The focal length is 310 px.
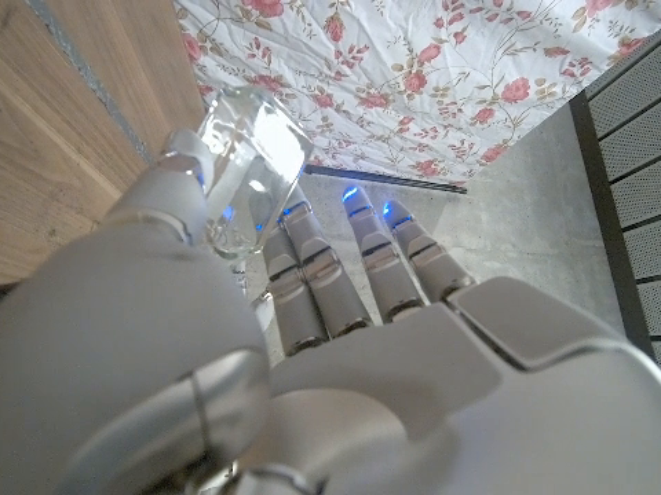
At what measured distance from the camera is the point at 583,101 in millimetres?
1388

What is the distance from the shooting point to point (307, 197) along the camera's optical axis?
3.459 ft

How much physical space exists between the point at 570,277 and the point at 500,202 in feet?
1.271

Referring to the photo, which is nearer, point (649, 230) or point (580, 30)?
point (580, 30)

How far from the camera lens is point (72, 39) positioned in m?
0.293

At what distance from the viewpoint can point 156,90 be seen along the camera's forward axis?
47.1 centimetres

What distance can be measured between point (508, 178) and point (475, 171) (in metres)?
0.371

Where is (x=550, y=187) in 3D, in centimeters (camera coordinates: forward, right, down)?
(128.5, 95.5, -23.8)

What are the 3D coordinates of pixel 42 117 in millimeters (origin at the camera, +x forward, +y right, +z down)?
(263, -229, -95)

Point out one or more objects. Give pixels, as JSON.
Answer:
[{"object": "shaker", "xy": [243, 149]}]

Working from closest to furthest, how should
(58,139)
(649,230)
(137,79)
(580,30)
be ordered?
(58,139)
(137,79)
(580,30)
(649,230)

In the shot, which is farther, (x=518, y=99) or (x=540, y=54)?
(x=518, y=99)

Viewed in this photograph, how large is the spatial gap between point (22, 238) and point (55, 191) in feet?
0.162

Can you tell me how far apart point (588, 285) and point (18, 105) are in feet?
5.224

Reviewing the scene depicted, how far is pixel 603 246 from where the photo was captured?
1248 mm

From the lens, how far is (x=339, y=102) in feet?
2.357

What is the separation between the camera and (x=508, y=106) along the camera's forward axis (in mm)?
704

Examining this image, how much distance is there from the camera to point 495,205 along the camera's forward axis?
3.924 ft
